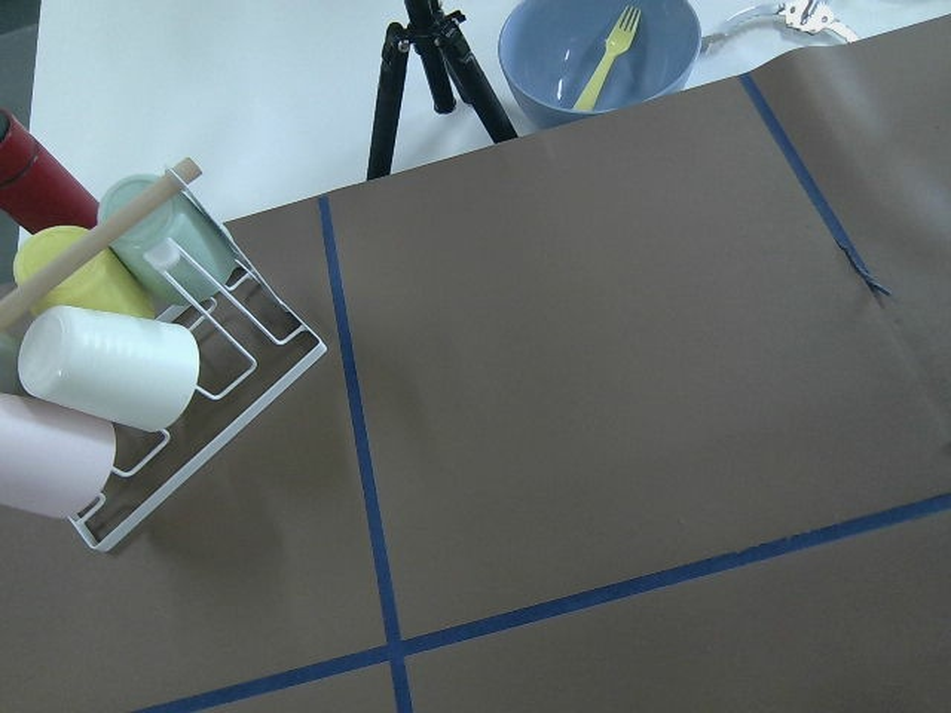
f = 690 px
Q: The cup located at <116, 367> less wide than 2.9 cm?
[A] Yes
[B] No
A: B
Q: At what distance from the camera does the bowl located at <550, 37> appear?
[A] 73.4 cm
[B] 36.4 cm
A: A
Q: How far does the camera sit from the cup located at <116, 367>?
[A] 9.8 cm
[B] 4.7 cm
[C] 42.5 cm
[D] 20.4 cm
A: C
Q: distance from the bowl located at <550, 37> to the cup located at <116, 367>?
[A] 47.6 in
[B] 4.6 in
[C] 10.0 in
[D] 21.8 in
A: D
